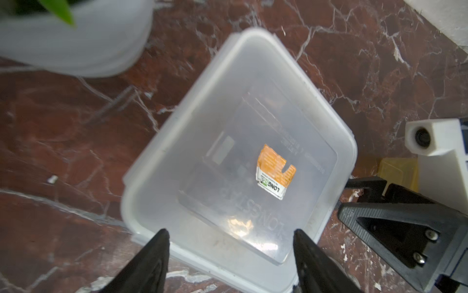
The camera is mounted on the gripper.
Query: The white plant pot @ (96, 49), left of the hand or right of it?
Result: left
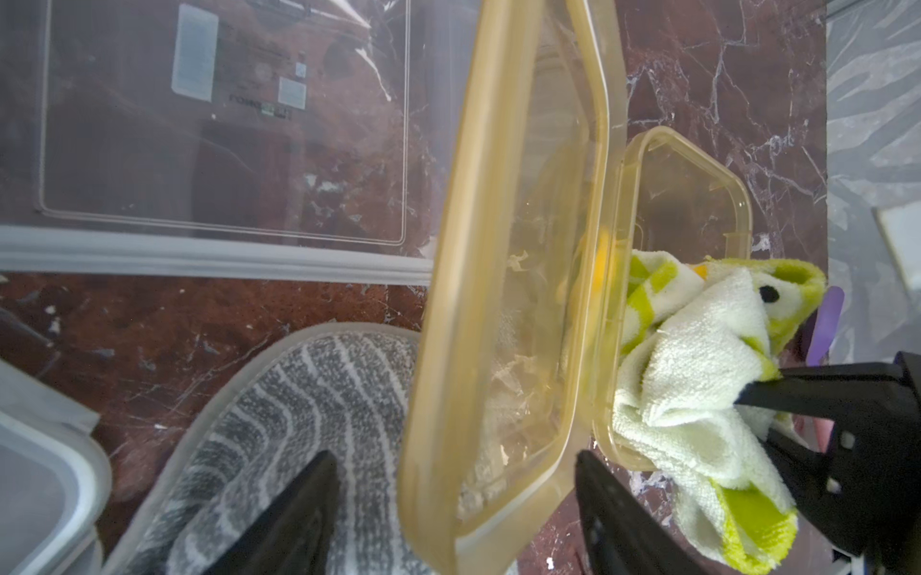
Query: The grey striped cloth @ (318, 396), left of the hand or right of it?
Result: left
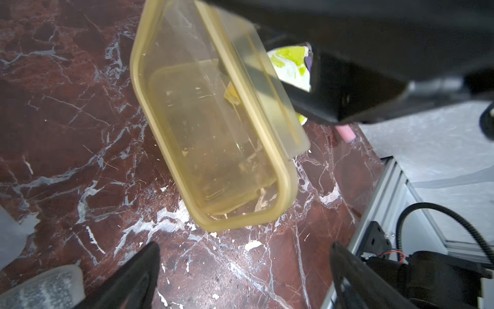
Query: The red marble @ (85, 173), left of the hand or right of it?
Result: left
